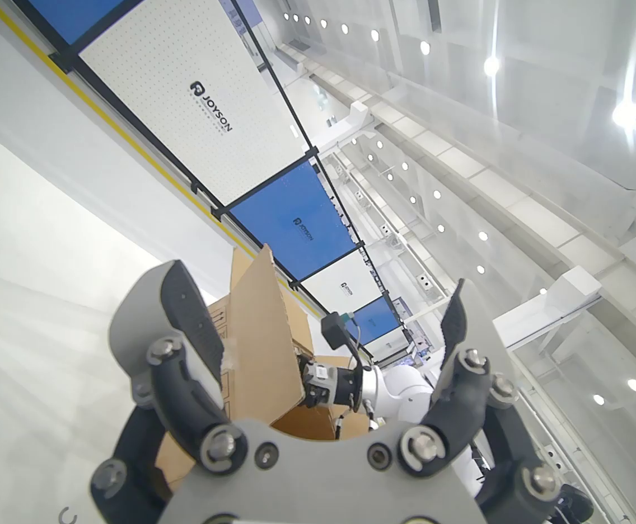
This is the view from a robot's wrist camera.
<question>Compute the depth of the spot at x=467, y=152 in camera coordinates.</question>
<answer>860.3 centimeters.</answer>
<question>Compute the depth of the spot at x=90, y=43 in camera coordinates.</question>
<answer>163.0 centimeters.</answer>
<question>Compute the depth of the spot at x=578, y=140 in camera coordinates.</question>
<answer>598.6 centimeters.</answer>
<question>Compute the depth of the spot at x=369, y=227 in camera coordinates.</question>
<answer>880.7 centimeters.</answer>
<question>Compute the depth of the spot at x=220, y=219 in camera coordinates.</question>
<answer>277.6 centimeters.</answer>
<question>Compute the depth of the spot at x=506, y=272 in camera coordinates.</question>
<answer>802.4 centimeters.</answer>
